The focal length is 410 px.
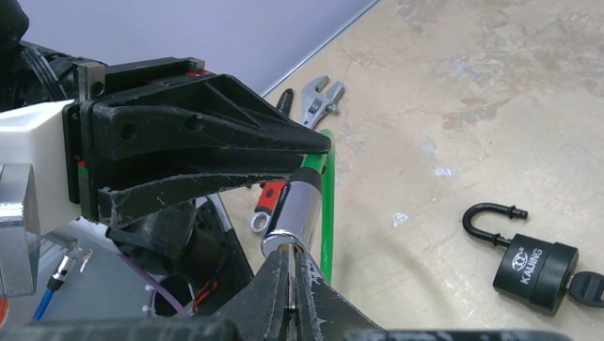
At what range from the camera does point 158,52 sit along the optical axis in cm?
64.1

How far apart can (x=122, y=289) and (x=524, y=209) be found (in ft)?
1.76

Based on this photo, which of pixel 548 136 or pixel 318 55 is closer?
pixel 548 136

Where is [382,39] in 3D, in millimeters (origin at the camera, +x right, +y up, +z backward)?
(118, 191, -611)

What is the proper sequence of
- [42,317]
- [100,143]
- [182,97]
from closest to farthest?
[100,143], [182,97], [42,317]

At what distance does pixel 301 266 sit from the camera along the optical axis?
121 millimetres

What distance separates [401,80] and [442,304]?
0.987ft

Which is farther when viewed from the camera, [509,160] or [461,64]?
[461,64]

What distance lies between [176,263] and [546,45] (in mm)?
478

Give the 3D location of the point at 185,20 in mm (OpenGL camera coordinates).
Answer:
(-177, 228, -630)

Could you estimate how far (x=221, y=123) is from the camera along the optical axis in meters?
0.21

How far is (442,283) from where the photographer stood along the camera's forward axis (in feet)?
1.25

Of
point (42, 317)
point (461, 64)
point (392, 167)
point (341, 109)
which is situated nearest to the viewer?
point (392, 167)

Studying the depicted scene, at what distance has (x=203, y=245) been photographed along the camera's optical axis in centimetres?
48.5

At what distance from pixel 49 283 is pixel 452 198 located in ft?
2.11

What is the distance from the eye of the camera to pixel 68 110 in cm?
17.7

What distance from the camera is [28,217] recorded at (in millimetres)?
149

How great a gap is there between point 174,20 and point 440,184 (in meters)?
0.46

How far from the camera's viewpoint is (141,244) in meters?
0.41

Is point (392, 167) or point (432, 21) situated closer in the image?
point (392, 167)

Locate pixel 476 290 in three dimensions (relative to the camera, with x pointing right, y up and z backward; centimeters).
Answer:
(15.7, -10.8, -36.2)

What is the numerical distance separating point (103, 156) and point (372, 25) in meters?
0.54

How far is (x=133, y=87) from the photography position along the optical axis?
208mm
